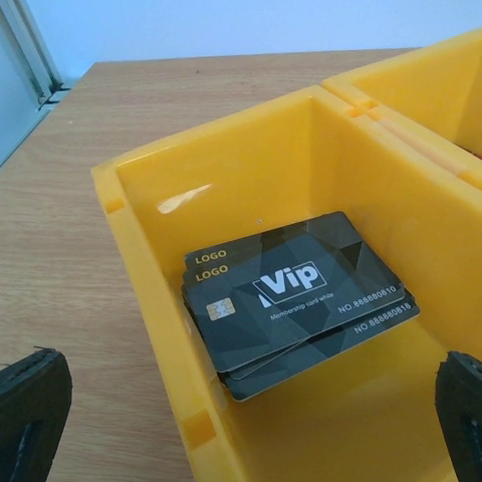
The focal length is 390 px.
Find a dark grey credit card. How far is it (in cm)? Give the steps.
Position in the image: (332, 341)
Opposite edges: (229, 389), (417, 306)
Apparent size = sqrt((417 - 229)**2 + (389 - 306)**2) = 206 px
Physical size ~ 8.4 cm
Depth = focal length * physical size / apparent size = 390 * 8.4 / 206 = 15.9 cm
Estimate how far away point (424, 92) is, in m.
0.224
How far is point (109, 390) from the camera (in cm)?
17.9
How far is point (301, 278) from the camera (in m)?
0.176
